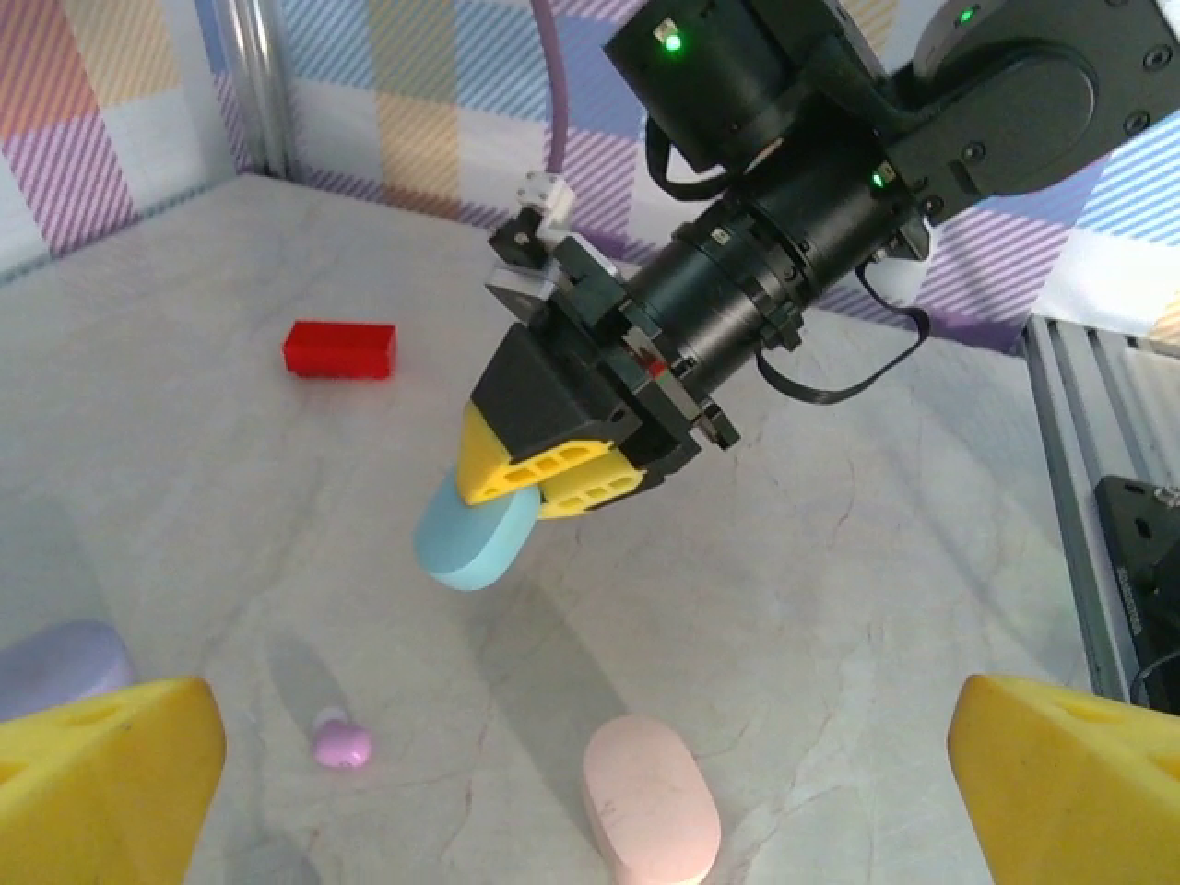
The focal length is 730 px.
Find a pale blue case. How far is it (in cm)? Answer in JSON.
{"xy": [478, 535], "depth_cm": 28.7}
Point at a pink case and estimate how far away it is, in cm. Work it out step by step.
Pixel: (649, 804)
Edge pixels: (593, 824), (705, 783)
Apparent size = √((705 - 593)² + (824 - 783)²) = 119 px
True size ≈ 4.2 cm
Distance = focal length · true size / apparent size = 730 · 4.2 / 119 = 25.8 cm
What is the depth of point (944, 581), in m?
0.366
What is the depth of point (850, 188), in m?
0.257
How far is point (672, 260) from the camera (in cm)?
27.3
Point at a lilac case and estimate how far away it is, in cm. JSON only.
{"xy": [56, 657], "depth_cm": 26.7}
